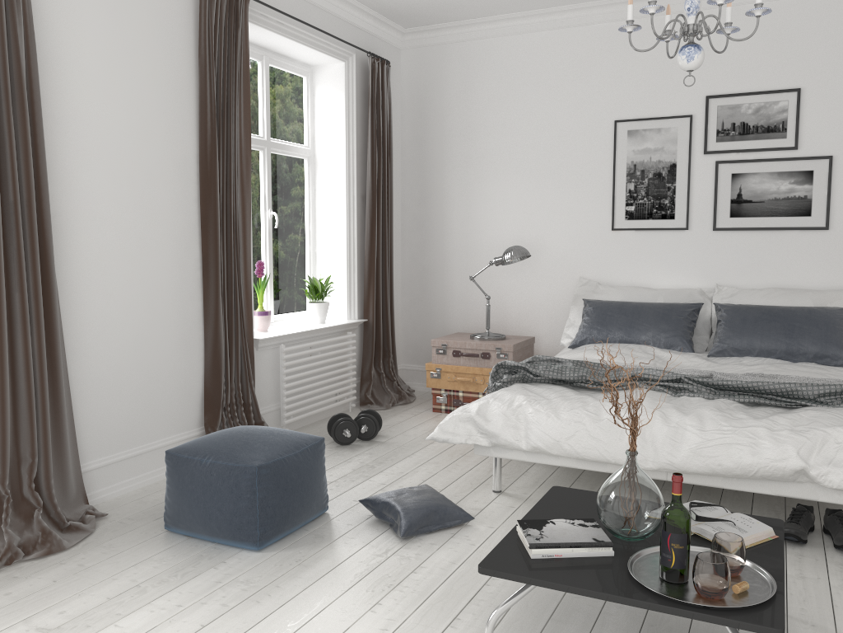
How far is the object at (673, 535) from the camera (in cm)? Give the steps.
Endpoints: (675, 472), (674, 584)
Physical span: about 31.3 cm
Apparent span = sqrt((675 - 674)^2 + (584 - 472)^2) = 112 px
Focal length: about 730 px
Distance from the camera = focal length * physical span / apparent span = 730 * 31.3 / 112 = 204.0 cm
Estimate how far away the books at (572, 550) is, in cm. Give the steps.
Endpoints: (518, 536), (613, 553)
Physical span: about 30.7 cm
Apparent span = sqrt((613 - 518)^2 + (553 - 536)^2) = 97 px
Distance from the camera = focal length * physical span / apparent span = 730 * 30.7 / 97 = 231.0 cm
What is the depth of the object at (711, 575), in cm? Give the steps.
Endpoints: (710, 551), (710, 599)
Physical span: about 13.0 cm
Apparent span = 599 - 551 = 48 px
Distance from the camera = focal length * physical span / apparent span = 730 * 13.0 / 48 = 197.7 cm
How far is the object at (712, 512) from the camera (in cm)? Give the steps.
Endpoints: (689, 512), (731, 512)
Physical span: about 14.0 cm
Apparent span = 731 - 689 = 42 px
Distance from the camera = focal length * physical span / apparent span = 730 * 14.0 / 42 = 243.3 cm
